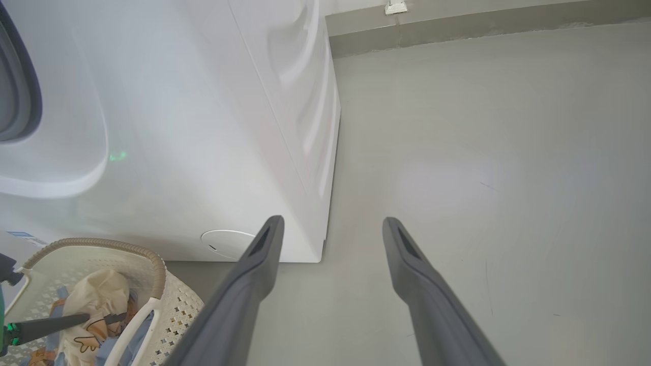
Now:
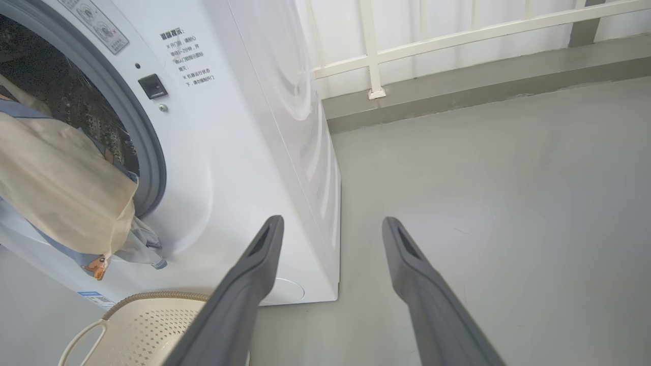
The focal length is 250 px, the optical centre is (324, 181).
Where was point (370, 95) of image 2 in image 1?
[387, 9]
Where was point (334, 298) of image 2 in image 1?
[317, 259]
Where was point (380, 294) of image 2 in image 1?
[376, 259]
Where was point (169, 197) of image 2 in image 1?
[50, 101]
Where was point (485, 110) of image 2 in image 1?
[531, 39]
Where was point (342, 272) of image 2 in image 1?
[331, 226]
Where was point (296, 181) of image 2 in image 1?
[255, 82]
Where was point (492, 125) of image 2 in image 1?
[539, 57]
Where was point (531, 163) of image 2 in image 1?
[589, 107]
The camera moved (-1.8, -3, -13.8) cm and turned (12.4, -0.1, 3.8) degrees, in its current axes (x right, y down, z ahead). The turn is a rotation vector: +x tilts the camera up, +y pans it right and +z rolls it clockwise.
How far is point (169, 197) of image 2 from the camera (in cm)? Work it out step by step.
In image 1: (50, 101)
Lens distortion: too large to triangulate
Depth by eye ≈ 34.4 cm
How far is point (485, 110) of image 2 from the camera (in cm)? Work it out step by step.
In image 1: (531, 39)
Lens distortion: too large to triangulate
Depth by eye ≈ 88.3 cm
